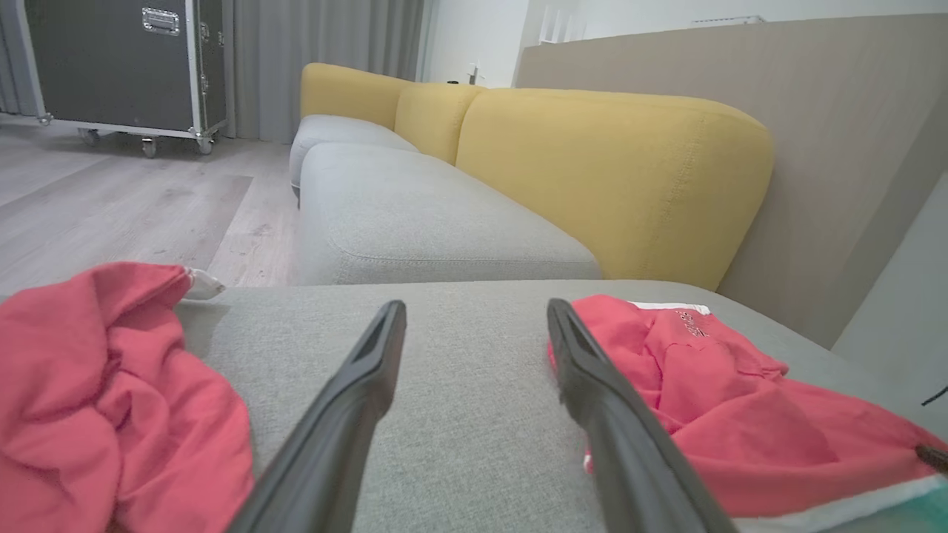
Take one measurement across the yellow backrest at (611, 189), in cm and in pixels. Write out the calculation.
Actual size ≈ 41.7 cm
Edges: (602, 269), (622, 93)
Size in the image = sqrt((622 - 602)^2 + (269 - 93)^2) = 177 px
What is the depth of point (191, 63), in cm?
176.8
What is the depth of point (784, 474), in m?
0.165
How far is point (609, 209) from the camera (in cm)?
79.2
